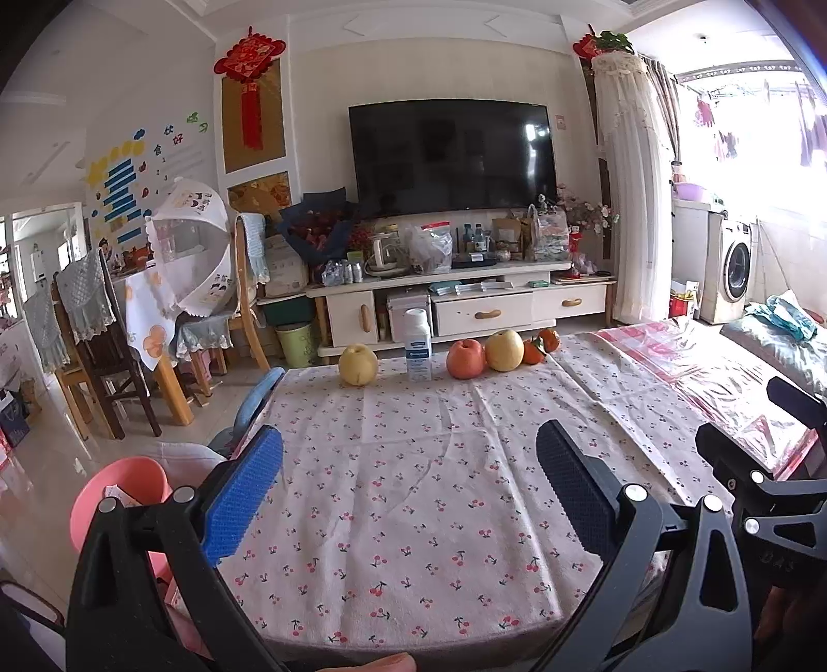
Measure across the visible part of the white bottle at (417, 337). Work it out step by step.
Actual size ≈ 13.8 cm
Edges: (416, 308), (419, 381)
Size in the image = sqrt((419 - 416)^2 + (381 - 308)^2) = 73 px
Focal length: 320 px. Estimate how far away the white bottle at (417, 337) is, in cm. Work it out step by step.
Depth = focal length * actual size / size in the image = 320 * 13.8 / 73 = 60.5 cm
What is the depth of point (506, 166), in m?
1.610
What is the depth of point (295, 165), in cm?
155.8
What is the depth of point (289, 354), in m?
1.713
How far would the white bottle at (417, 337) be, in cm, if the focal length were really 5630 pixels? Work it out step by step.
Depth = focal length * actual size / size in the image = 5630 * 13.8 / 73 = 1064.3 cm
